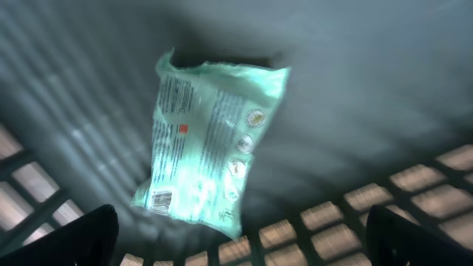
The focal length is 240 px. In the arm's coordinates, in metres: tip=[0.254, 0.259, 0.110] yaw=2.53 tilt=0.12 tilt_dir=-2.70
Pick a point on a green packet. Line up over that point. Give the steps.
Green packet: pixel (219, 98)
Where the gripper would land: (230, 149)
Gap right in the image ≈ -0.006 m
Gap up in the image ≈ 0.033 m
Image right, in the arm's axes = (cos(yaw), sin(yaw)) = (cos(2.53), sin(2.53)) = (-0.819, 0.574)
Image up, in the arm's axes = (-sin(yaw), cos(yaw)) = (-0.574, -0.819)
Move = gap right × image right + gap up × image up = -0.006 × (-0.819, 0.574) + 0.033 × (-0.574, -0.819) = (-0.014, -0.030) m
Target = tip + move = (0.254, 0.259) + (-0.014, -0.030) = (0.240, 0.229) m
Length of the move = √((-0.014)² + (-0.030)²) = 0.033 m
Already lined up (within 0.02 m)? 0.033 ≥ 0.02, so no
